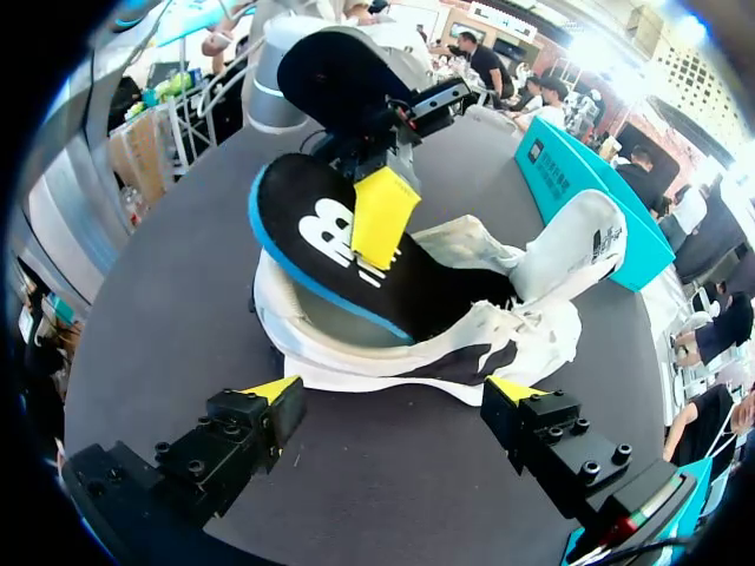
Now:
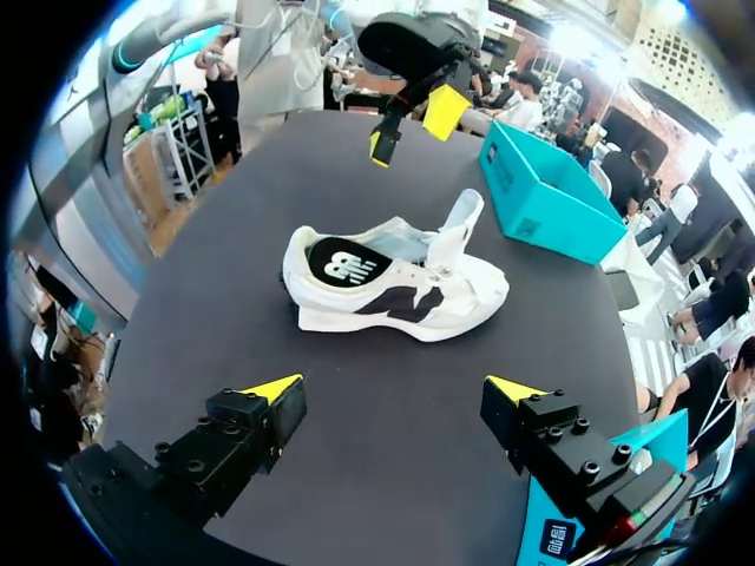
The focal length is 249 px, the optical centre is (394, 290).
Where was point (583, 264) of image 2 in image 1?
[625, 291]
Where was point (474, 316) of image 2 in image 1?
[544, 372]
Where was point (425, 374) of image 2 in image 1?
[470, 451]
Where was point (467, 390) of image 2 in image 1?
hidden
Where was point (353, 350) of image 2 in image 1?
[368, 420]
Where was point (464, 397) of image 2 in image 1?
[514, 475]
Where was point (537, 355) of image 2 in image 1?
[591, 408]
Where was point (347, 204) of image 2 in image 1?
hidden
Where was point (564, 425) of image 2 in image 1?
on the gripper
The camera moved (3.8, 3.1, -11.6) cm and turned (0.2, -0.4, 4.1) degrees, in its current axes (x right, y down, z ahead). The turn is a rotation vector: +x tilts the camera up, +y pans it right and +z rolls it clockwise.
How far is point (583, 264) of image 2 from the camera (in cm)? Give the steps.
Match in image 1: (625, 291)
Lens distortion: too large to triangulate
Depth ≈ 46.8 cm
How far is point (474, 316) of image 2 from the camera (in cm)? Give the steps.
Match in image 1: (544, 372)
Lens distortion: too large to triangulate
Depth ≈ 29.7 cm
